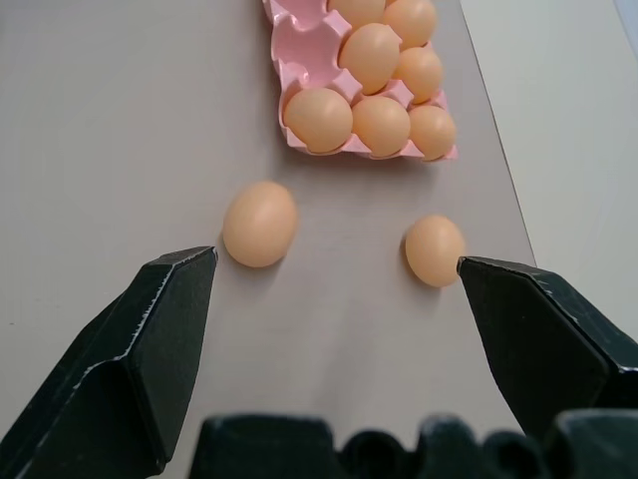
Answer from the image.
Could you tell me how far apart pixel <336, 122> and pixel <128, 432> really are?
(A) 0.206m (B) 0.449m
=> (A)
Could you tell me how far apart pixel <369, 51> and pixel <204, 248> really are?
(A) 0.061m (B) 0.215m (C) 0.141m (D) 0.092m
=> (B)
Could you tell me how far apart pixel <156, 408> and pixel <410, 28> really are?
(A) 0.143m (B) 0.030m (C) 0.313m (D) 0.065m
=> (C)
